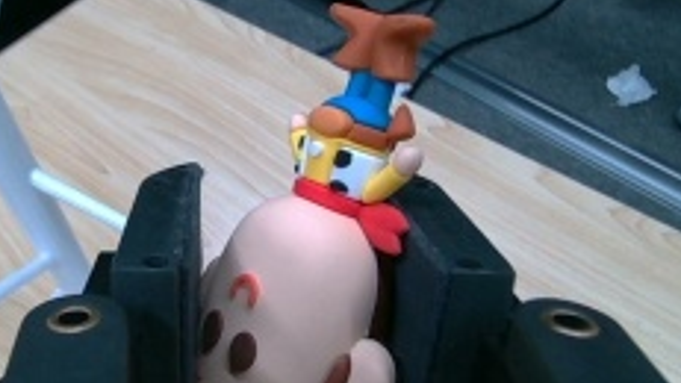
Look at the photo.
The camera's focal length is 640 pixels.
Along the camera's viewing axis, the surface at (605,27) is 56.7 inches out.
Along the camera's viewing axis, the surface at (461,145) is 17.2 inches out.
Along the camera's viewing axis, the surface at (596,148) is 48.9 inches out.
Along the camera's viewing axis, the surface at (588,275) is 14.9 inches out.
Along the camera's viewing axis, the surface at (358,272) is 3.4 inches out.
